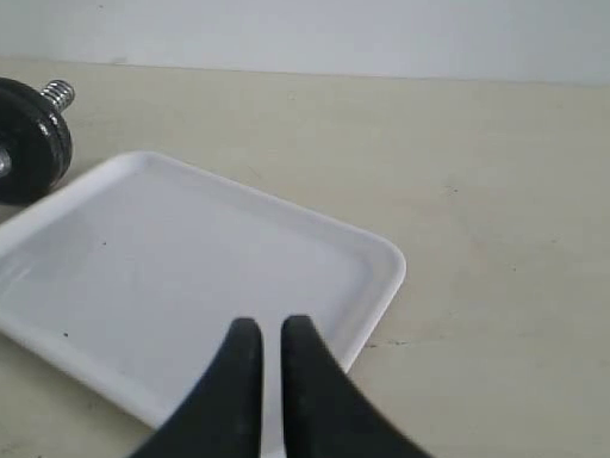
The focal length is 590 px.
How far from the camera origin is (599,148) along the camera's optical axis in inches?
21.30

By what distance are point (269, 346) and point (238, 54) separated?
40.7cm

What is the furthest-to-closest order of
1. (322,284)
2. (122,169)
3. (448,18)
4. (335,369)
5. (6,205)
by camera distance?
(448,18)
(122,169)
(6,205)
(322,284)
(335,369)

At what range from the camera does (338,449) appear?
74mm

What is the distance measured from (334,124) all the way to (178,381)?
0.32m

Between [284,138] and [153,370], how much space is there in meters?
0.28

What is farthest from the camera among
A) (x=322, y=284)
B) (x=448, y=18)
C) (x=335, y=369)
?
(x=448, y=18)

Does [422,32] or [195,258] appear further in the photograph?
[422,32]

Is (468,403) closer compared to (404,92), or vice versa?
(468,403)

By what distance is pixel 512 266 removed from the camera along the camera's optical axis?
15.98 inches

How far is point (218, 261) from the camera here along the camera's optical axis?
1.294 ft

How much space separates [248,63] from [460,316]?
40.5cm

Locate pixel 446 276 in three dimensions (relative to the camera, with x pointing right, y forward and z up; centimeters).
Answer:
(9.3, 39.5, -3.1)

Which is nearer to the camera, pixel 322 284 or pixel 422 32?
pixel 322 284

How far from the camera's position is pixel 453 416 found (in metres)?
0.31

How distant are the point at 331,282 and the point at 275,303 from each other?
0.04 meters

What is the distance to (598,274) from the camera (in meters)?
0.40

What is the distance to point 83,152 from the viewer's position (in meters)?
0.50

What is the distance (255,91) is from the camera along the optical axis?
24.25 inches

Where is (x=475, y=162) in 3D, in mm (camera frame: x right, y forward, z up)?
(147, 513, 57)

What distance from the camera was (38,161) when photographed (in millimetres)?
411

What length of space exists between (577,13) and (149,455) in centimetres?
65.0

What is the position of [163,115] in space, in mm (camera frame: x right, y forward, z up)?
(-138, 564, 111)
